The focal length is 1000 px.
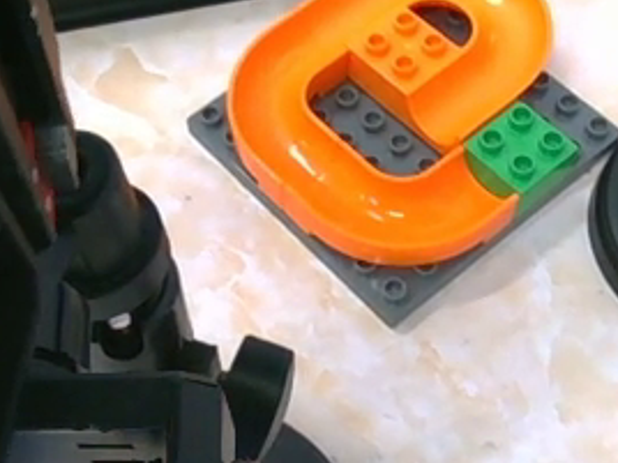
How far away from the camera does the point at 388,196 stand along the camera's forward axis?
39.2 centimetres

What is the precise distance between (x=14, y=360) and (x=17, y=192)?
0.025 m

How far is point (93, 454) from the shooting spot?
143 mm

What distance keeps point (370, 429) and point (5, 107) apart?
280mm

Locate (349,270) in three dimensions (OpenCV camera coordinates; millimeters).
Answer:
(15, 16, 398)

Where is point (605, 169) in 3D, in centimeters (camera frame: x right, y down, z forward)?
(11.7, -2.4, 41.6)

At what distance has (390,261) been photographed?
1.263 feet

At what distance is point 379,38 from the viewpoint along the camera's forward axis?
422mm

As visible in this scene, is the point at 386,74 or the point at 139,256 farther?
the point at 386,74

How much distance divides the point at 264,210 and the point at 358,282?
53 millimetres

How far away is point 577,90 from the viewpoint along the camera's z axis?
448mm

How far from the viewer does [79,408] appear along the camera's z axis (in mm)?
138

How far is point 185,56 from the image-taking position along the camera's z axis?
18.22 inches

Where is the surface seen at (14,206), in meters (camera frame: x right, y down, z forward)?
(-0.035, -0.003, 0.117)

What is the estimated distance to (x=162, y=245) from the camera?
173 millimetres

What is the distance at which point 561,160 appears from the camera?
39.4 cm

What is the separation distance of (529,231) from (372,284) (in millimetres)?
69

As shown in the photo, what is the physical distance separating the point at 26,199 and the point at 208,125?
0.316 metres

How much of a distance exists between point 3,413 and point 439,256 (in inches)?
10.84
